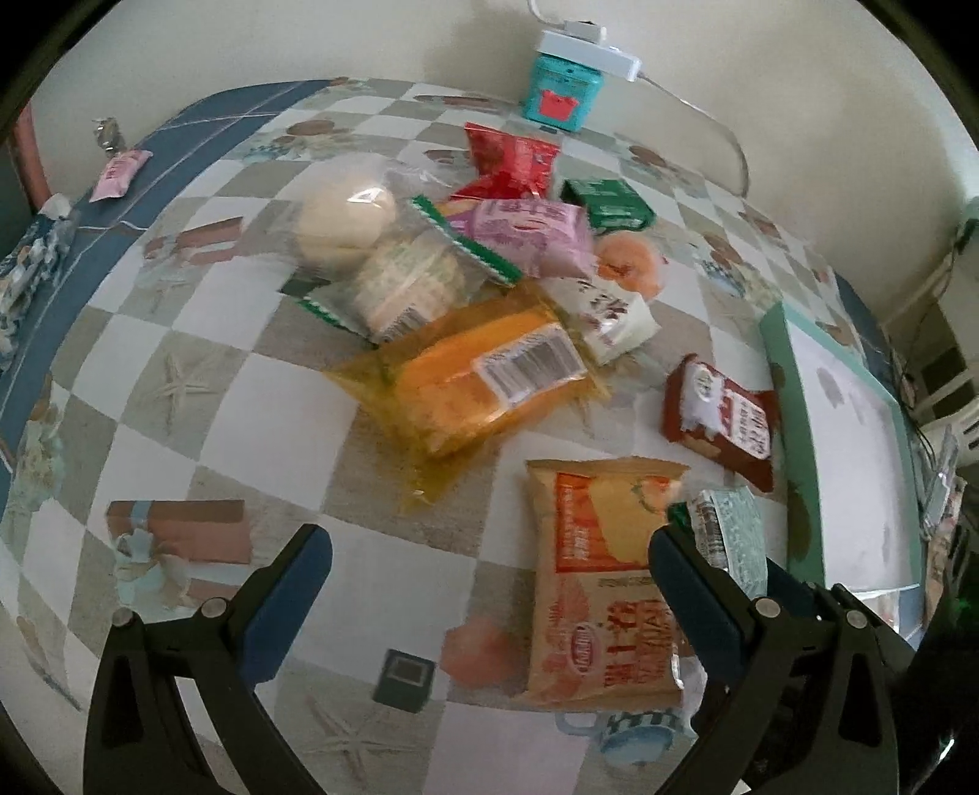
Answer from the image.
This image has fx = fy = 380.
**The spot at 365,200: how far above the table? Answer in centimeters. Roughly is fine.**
4

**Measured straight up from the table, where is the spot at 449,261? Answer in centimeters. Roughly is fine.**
4

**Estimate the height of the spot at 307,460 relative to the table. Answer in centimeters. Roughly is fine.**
0

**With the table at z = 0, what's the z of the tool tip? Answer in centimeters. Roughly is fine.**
2

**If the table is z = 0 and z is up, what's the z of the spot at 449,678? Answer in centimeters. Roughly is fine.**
0

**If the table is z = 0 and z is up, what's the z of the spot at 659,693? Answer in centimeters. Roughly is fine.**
4

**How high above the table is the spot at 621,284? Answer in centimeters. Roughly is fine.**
2

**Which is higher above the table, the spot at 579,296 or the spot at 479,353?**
spot at 479,353

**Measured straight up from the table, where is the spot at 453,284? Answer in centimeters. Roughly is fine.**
3

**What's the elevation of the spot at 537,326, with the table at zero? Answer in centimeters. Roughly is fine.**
4

